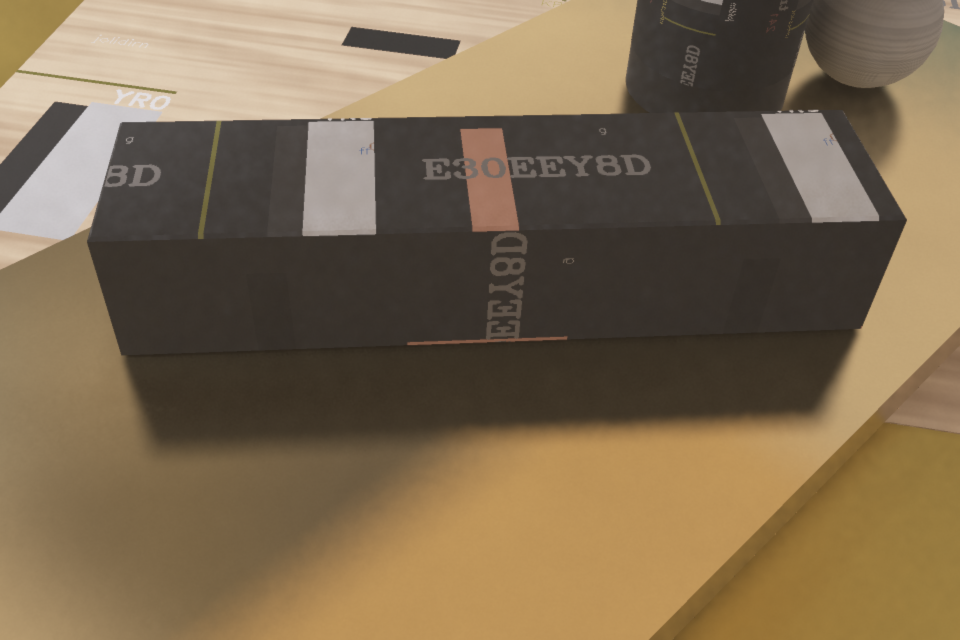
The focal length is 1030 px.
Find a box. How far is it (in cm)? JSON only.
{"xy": [487, 229], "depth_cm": 23.3}
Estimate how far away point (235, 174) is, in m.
0.243
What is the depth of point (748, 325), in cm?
26.3
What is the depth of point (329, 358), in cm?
25.4
